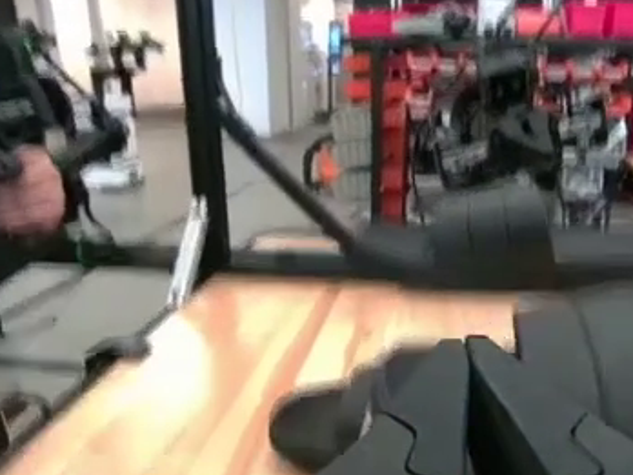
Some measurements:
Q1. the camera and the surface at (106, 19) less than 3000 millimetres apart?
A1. no

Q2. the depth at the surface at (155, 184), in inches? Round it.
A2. 180 inches

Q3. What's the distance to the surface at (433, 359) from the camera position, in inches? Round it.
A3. 4 inches

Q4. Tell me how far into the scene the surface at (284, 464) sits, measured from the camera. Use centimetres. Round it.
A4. 45 centimetres

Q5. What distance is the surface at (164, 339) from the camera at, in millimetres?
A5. 656 millimetres

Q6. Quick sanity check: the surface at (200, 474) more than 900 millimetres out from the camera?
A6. no

